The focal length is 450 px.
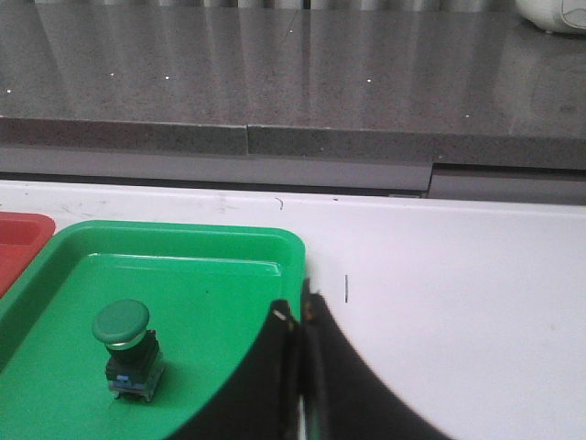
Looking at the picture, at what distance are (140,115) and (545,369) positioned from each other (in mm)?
501

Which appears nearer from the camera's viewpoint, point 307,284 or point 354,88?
point 307,284

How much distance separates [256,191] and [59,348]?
299mm

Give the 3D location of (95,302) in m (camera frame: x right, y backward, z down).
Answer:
(-0.183, -0.428, 0.087)

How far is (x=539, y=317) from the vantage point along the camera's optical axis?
41.5cm

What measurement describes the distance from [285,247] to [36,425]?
0.251m

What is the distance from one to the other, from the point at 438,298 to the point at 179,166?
354 millimetres

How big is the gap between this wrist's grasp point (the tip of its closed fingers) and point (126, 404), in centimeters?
28.2

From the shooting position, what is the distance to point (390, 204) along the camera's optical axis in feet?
1.856

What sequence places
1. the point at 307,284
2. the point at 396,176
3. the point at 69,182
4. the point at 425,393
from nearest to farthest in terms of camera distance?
the point at 425,393, the point at 307,284, the point at 396,176, the point at 69,182

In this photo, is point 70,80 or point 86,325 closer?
point 86,325

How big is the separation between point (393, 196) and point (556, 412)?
306mm

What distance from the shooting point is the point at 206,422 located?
0.216 feet

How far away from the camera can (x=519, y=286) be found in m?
0.448

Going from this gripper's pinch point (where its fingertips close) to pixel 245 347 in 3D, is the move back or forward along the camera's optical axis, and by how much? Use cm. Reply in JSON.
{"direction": "forward", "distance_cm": 26.9}

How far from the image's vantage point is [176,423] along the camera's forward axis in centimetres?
33.0

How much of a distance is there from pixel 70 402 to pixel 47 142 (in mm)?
357

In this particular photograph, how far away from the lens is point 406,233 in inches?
20.42

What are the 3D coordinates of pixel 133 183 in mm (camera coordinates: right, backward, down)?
(-212, -612, -35)

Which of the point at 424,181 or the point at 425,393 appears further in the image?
the point at 424,181

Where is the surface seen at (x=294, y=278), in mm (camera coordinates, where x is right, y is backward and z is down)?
(4, -421, 64)

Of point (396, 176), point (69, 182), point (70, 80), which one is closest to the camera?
point (396, 176)

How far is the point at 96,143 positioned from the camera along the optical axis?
568mm

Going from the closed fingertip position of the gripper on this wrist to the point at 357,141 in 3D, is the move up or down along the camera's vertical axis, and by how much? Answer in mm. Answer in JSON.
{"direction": "up", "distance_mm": 112}

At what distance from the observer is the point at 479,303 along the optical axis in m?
0.429

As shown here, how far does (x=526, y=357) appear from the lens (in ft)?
1.246

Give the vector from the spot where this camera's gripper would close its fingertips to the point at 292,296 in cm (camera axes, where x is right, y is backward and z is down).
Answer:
(-0.1, -28.3, 4.5)
